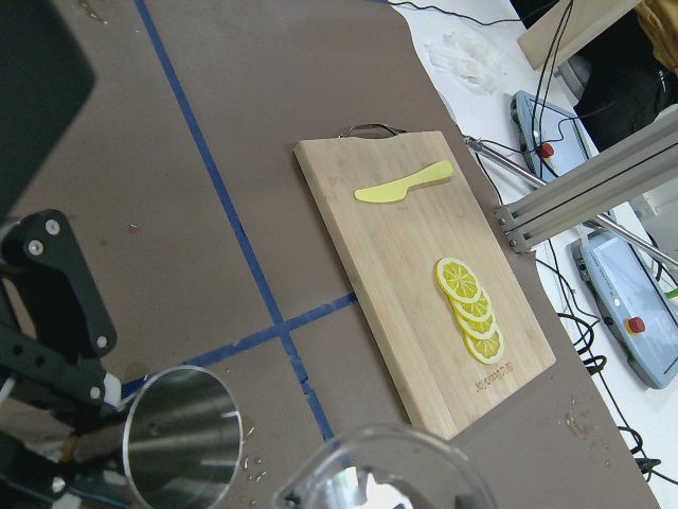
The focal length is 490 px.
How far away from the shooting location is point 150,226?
40.1 centimetres

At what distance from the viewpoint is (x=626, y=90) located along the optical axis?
1.293 meters

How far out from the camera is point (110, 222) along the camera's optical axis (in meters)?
0.385

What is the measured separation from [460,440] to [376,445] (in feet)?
0.396

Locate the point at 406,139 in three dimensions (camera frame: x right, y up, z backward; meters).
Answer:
(0.082, 0.140, -0.607)

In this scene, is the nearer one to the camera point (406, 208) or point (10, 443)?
point (10, 443)

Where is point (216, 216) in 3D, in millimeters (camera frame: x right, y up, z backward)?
(-111, 32, -439)

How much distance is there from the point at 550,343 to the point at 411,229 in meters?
0.250

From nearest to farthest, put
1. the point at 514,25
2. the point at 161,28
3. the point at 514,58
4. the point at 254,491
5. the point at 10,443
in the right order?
the point at 10,443
the point at 254,491
the point at 161,28
the point at 514,58
the point at 514,25

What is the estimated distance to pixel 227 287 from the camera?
41.7cm

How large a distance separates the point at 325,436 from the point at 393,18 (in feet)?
1.995

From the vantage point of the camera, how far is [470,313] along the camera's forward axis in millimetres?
530

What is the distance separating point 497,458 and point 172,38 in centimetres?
54.1

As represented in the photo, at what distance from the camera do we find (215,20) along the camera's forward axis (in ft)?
1.755

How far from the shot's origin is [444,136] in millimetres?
685

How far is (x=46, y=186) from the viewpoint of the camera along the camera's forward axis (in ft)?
1.211

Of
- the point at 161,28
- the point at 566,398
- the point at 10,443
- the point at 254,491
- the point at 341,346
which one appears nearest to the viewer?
the point at 10,443

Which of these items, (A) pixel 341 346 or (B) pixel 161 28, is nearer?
(A) pixel 341 346

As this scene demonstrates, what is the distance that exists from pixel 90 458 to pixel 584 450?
58.0cm

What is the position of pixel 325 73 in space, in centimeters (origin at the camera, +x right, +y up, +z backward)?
(-1.8, 22.0, -60.2)

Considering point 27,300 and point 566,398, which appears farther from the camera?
point 566,398

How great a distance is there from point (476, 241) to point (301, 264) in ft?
0.803

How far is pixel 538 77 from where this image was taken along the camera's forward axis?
1.191 metres
